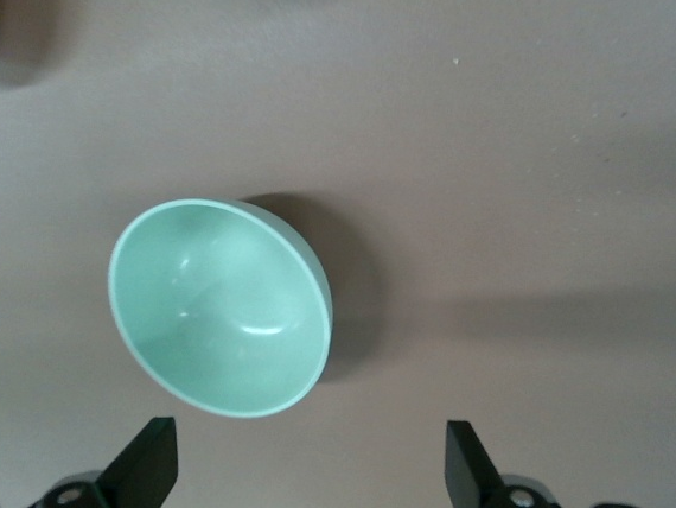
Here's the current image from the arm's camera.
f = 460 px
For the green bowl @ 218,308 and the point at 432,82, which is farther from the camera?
the green bowl @ 218,308
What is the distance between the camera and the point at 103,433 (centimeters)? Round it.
approx. 40cm
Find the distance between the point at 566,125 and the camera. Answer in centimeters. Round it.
approx. 23cm
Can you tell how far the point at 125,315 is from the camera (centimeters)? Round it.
approx. 28cm
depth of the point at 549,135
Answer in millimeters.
approx. 231mm
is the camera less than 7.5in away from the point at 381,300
no
